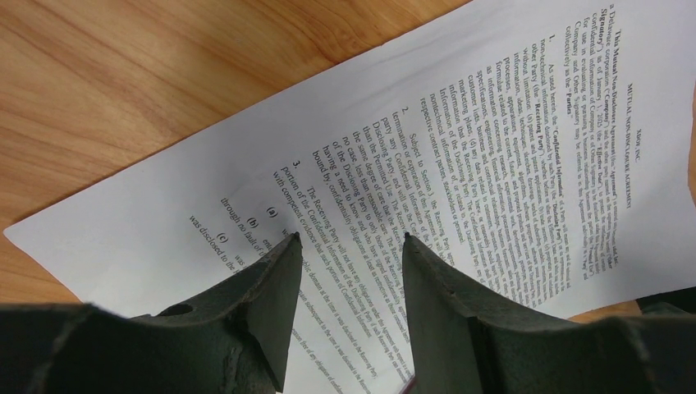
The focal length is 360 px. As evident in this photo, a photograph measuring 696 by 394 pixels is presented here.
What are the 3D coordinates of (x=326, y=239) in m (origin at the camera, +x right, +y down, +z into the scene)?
(-0.012, 0.017, 0.156)

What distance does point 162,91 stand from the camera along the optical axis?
0.114 m

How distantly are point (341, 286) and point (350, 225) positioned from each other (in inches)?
1.28

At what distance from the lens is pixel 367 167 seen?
14.7cm

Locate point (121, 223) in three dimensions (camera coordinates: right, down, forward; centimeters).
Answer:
(-8.5, 0.8, 12.8)

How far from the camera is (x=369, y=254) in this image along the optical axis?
16.6 cm

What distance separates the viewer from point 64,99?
10.8 cm

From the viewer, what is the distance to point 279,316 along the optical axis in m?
0.102

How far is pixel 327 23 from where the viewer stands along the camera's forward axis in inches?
4.74

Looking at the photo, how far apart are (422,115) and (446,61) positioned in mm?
22

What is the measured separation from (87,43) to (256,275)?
0.085m

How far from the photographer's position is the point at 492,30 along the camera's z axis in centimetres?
13.8

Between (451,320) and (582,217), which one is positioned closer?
(451,320)

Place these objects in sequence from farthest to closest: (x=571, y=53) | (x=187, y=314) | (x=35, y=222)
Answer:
1. (x=571, y=53)
2. (x=35, y=222)
3. (x=187, y=314)

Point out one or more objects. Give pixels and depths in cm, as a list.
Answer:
- white sheet (460, 148): 15.6 cm

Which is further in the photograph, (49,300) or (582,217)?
(582,217)

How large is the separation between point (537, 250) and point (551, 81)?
94 millimetres

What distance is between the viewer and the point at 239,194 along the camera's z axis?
13.6 centimetres
